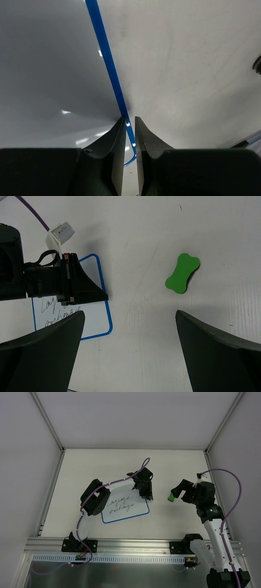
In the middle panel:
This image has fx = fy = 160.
What side-to-side motion aligns the claw with the green bone-shaped eraser at (182, 273), in centimetres? Leave out the unit. Positive means right.
Answer: +9.5
How far ahead of your fingertips is the green bone-shaped eraser at (182, 273), counting only the way the gripper faces, in centimetres? Leave out the unit.
Answer: 13.3
